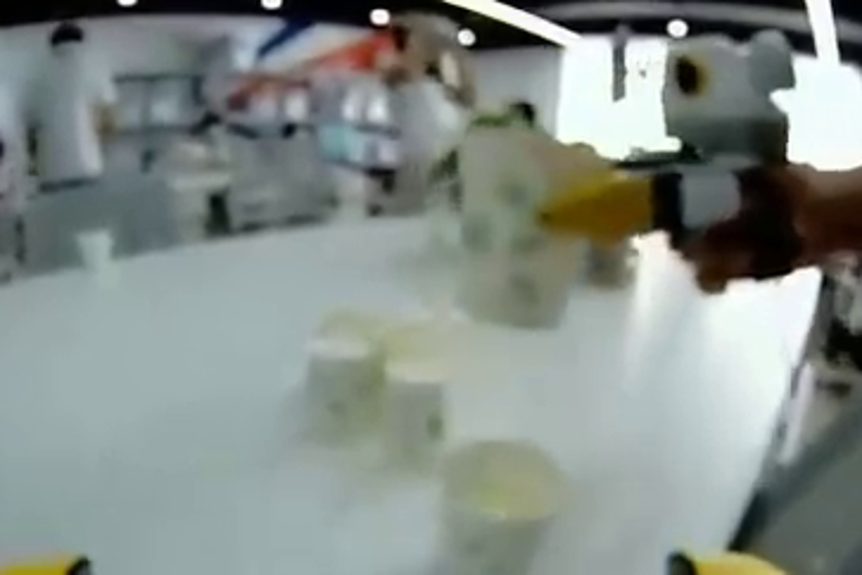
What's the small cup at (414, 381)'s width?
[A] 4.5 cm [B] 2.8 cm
[A] 4.5 cm
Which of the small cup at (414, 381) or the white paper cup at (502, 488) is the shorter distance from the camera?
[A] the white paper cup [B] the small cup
[A] the white paper cup
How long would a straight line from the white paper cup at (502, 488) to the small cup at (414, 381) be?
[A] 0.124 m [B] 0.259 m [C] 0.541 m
[A] 0.124 m
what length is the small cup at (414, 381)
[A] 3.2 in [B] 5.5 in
[A] 3.2 in
